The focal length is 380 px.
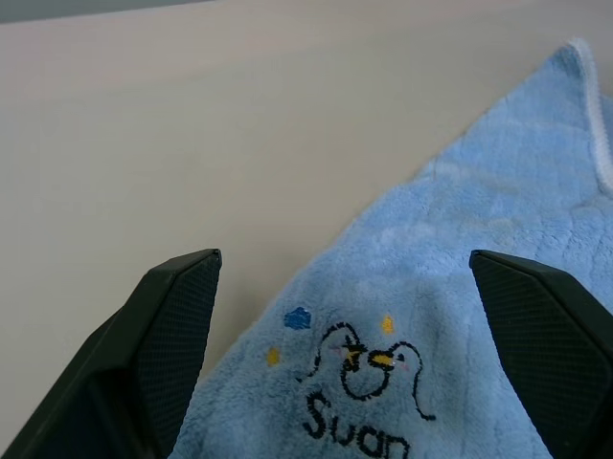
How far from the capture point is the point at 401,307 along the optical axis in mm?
133

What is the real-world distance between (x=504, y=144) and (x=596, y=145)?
0.185ft

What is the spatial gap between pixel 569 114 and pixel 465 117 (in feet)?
0.232

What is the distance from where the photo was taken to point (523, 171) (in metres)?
0.205

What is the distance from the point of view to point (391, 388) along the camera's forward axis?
0.117 m

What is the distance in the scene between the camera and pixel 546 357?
7.1 centimetres

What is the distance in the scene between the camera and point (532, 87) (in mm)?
265

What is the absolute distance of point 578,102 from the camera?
252mm

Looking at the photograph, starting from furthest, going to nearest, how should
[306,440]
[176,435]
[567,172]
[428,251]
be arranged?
[567,172] > [428,251] > [306,440] > [176,435]

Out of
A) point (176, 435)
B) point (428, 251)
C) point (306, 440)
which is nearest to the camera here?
point (176, 435)

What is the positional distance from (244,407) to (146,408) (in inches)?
1.97

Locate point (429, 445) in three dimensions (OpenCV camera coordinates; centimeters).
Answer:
(3.6, 6.3, 11.0)

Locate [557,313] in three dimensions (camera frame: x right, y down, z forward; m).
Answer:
(0.046, 0.015, 0.069)

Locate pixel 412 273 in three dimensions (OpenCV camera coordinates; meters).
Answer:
(0.040, 0.016, 0.142)

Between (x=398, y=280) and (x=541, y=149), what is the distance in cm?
14.6

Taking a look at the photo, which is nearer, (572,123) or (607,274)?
(607,274)

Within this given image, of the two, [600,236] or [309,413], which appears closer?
[309,413]

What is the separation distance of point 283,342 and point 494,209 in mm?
121

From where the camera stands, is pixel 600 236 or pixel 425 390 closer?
pixel 425 390

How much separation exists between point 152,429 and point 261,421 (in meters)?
0.048

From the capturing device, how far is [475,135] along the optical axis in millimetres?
224

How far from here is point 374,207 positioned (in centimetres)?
16.8

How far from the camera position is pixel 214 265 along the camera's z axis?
9.9 centimetres
